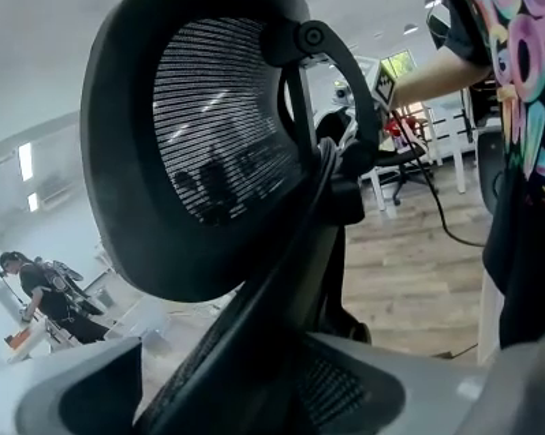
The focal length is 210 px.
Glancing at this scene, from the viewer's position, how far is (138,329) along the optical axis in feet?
4.859

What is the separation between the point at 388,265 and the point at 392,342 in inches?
21.85

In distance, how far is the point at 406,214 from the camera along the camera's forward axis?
1.672m

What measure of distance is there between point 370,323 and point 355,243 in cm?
75.7

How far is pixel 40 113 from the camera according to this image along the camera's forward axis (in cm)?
82.0

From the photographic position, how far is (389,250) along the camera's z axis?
4.704 feet

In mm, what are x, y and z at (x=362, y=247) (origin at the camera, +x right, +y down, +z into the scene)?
(702, 222, 1598)

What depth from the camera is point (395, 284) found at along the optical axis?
116.8 centimetres

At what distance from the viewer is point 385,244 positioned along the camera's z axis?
4.915 feet

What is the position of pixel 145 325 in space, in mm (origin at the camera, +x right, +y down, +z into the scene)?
(-1166, 1049, 1545)

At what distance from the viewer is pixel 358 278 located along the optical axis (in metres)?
1.336

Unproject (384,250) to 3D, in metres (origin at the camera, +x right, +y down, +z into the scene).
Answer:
(0.811, 0.221, 1.458)

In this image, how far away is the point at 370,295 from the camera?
1179 millimetres

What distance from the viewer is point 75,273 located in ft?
10.516

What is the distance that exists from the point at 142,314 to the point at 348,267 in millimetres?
1864
